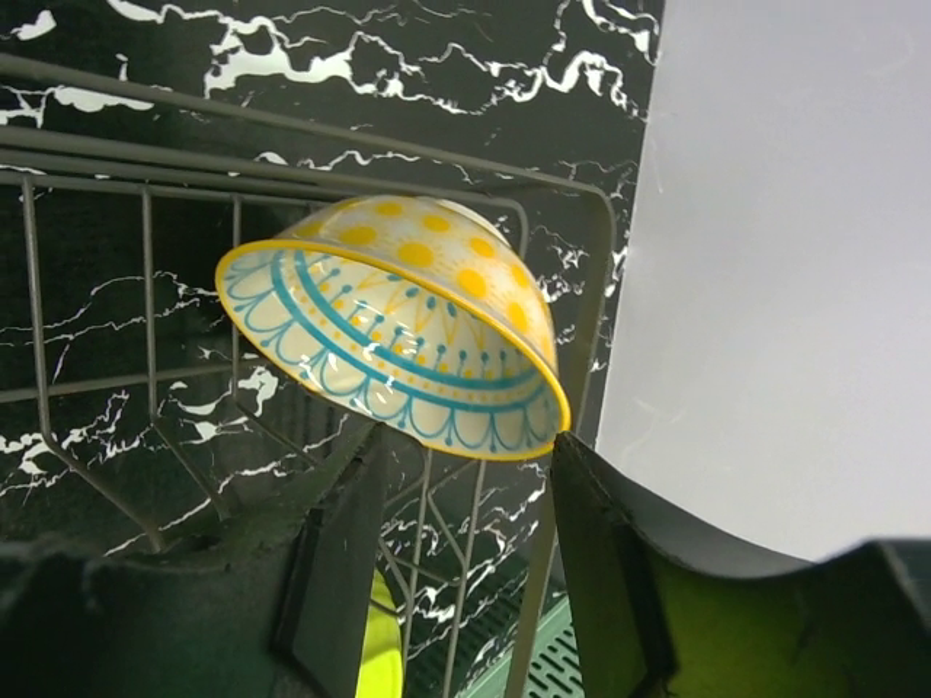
[request] Left of the end effector or right of it, where's the cream-white bowl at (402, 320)?
[reply] Left
[request] how far is the cream-white bowl in front of gripper along the direction its pointing
No need to be exact. Don't use digits.
[reply] Eighty-one millimetres
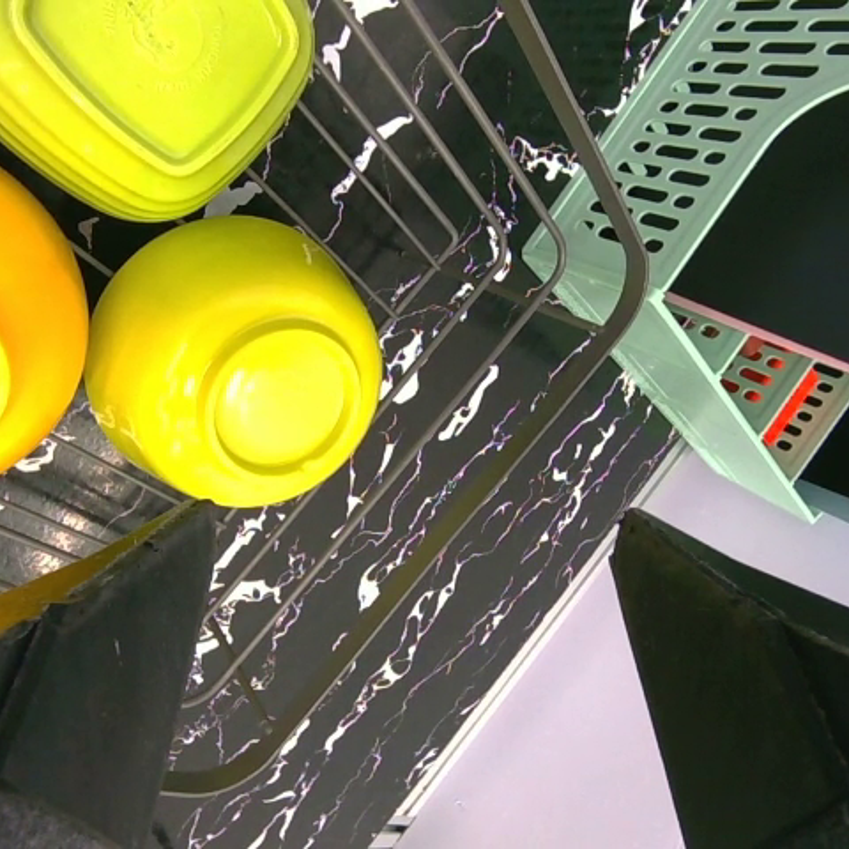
[request] Left of the end effector or right of it, where's the lime green bowl at (110, 89)?
[reply] Left
[request] how far is the lime green bowl at (110, 89) in front of gripper along the direction its pointing
No need to be exact. Don't use digits.
[reply] One hundred one millimetres
